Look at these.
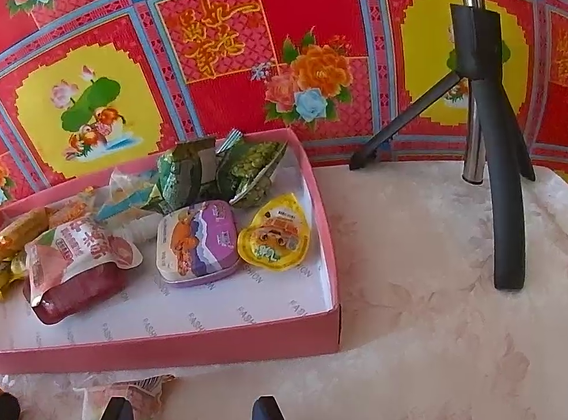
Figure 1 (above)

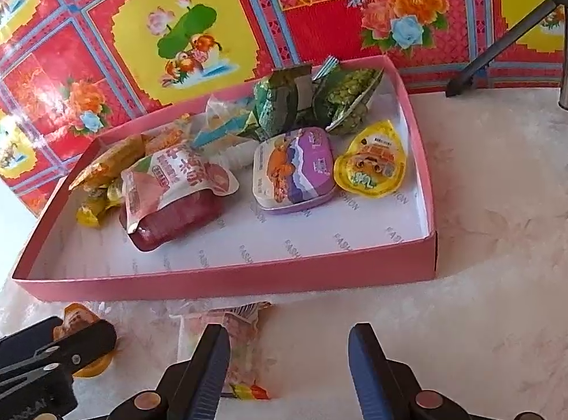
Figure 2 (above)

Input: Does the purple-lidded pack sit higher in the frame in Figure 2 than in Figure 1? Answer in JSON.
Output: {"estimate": "yes"}
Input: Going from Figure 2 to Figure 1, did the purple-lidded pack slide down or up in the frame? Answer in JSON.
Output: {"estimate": "down"}
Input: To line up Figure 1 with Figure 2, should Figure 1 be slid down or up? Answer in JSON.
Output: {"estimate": "up"}
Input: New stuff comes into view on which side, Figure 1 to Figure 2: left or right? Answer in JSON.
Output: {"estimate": "left"}
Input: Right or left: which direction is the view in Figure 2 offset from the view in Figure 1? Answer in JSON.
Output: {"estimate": "left"}
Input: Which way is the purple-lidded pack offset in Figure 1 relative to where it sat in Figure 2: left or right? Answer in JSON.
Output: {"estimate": "left"}
